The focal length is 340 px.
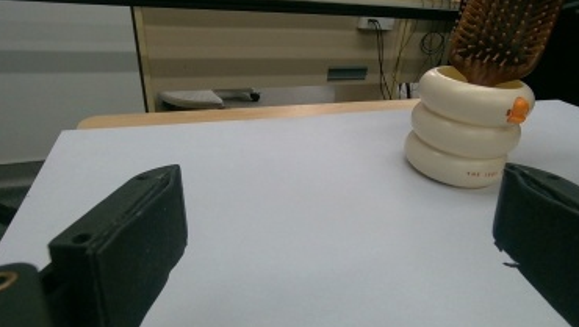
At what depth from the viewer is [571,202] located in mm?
67

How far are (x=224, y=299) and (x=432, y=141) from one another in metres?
0.231

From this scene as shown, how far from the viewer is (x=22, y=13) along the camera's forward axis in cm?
109.5

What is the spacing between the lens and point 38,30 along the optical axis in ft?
3.703

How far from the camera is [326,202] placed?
0.956 ft

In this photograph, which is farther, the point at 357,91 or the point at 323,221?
the point at 357,91

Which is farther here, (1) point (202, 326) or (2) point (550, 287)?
(1) point (202, 326)

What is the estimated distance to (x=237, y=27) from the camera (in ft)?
4.498

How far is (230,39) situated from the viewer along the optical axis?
1391mm

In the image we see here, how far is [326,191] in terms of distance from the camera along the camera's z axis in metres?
0.307

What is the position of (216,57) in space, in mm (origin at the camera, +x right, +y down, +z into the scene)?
(-300, -440, 1408)

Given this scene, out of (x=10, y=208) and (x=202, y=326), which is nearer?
(x=202, y=326)

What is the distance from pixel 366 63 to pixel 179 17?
87.8 cm

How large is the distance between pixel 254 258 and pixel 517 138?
263 millimetres

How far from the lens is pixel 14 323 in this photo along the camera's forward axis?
48 mm

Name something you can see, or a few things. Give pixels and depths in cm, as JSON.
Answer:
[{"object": "pale wooden desk", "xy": [284, 41], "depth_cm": 146.6}]

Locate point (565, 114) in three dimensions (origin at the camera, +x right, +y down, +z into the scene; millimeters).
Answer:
(459, -81, 541)

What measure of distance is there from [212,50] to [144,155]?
45.33 inches
